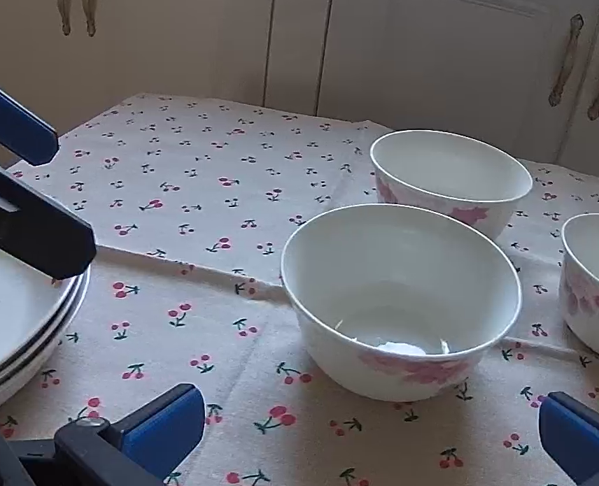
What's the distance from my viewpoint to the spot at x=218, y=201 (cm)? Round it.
38 cm

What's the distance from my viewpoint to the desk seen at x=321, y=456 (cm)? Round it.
20 cm

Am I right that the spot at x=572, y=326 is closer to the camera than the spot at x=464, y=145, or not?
yep

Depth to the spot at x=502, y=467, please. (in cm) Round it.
19 cm

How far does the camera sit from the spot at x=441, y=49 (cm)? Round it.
68 cm

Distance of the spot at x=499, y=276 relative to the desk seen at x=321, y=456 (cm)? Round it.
12 cm

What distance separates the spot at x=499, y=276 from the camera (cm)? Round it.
23 cm

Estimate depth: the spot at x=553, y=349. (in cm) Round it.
25 cm

